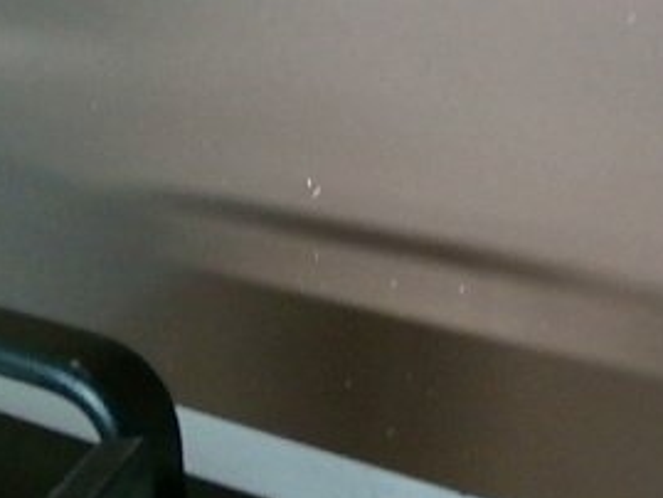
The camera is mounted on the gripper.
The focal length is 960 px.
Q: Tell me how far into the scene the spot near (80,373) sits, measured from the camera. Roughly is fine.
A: 17 centimeters
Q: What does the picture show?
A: A close-up of a smooth, brownish-grey shiny surface with small light specks and blurry dark streaks, and a black curved part at the lower left.
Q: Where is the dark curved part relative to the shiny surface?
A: The dark curved part is in front of the shiny surface, at the lower left.
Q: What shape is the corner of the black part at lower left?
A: Rounded, like a bent bar
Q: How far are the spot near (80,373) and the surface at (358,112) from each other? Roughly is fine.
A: 16 centimeters
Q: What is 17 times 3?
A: 51
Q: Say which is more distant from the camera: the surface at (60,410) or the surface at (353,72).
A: The surface at (353,72)
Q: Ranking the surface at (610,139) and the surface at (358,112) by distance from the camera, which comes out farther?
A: The surface at (358,112)
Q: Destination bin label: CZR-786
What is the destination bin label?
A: CZR-786
